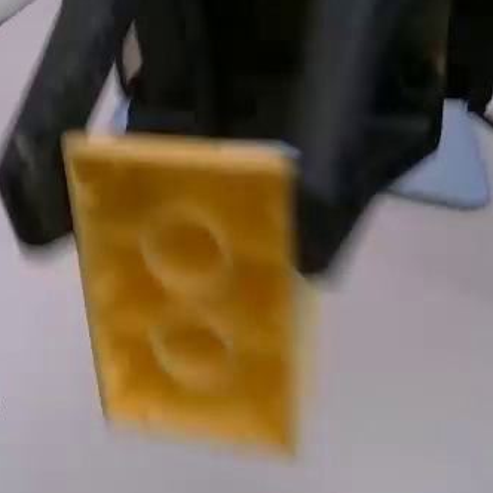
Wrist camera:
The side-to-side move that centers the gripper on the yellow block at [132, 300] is 1.9 cm to the left.
